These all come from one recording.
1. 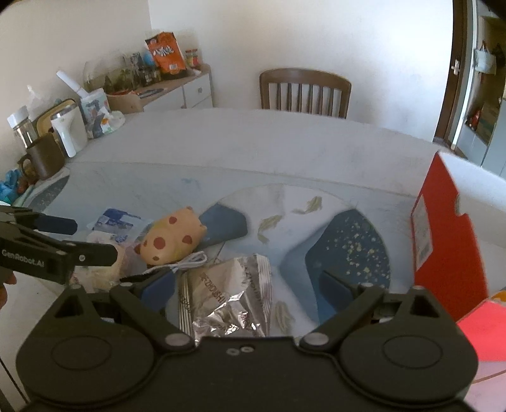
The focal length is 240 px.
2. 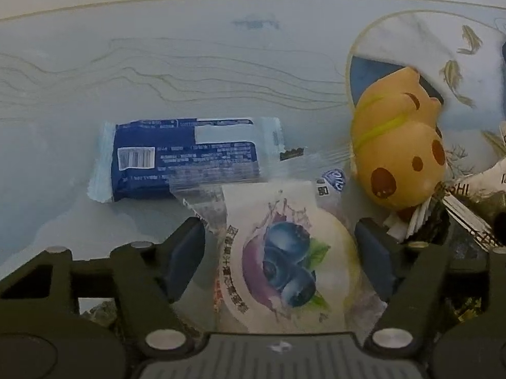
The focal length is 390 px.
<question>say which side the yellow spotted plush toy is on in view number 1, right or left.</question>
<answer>Left</answer>
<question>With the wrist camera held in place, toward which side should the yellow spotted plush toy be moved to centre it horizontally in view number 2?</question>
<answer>Left</answer>
